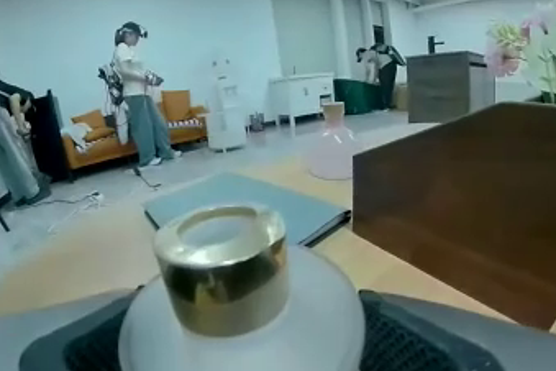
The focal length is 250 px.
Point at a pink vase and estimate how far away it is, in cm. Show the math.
Location: (328, 158)
Opposite edges: (318, 137), (357, 146)
Span in pixels = sqrt((357 - 318)^2 + (146 - 137)^2) = 40 px
True span: about 5.5 cm
Distance = focal length * true span / span in pixels = 250 * 5.5 / 40 = 34.4 cm
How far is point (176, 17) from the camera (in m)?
3.26
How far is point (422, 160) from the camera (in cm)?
13.2
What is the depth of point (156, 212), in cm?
29.3
